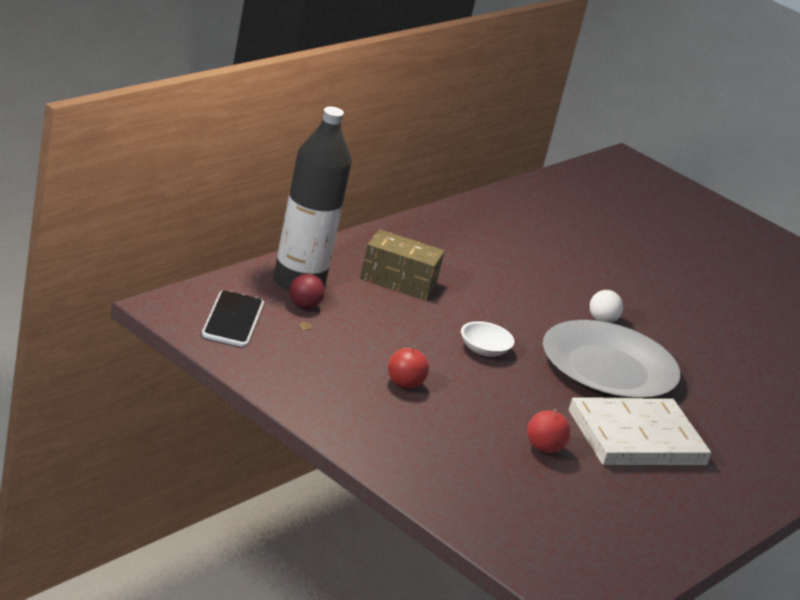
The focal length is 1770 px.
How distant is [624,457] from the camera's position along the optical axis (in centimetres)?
265.1

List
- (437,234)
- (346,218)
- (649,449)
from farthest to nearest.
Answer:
1. (346,218)
2. (437,234)
3. (649,449)

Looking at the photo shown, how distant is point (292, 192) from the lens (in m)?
2.846

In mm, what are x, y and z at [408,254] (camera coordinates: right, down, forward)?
(14, -76, 2958)

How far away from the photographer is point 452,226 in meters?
3.237

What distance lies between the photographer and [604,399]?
2.766m

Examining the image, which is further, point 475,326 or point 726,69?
point 726,69

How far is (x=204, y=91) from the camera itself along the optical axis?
2968 mm

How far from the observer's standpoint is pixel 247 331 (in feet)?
9.041

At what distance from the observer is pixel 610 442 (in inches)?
104.77

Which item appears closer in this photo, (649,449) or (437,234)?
(649,449)

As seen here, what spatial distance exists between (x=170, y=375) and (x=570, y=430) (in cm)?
92.8

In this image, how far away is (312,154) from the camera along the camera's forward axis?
2799 mm

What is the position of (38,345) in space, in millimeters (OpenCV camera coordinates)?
(-604, 76, 2961)

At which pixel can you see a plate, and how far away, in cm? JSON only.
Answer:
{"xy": [611, 358], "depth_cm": 292.6}

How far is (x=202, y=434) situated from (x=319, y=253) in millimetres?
698

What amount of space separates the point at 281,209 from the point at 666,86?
10.692 feet

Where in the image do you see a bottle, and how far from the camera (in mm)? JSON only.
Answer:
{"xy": [314, 203], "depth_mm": 2827}

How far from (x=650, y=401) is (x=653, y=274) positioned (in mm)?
496
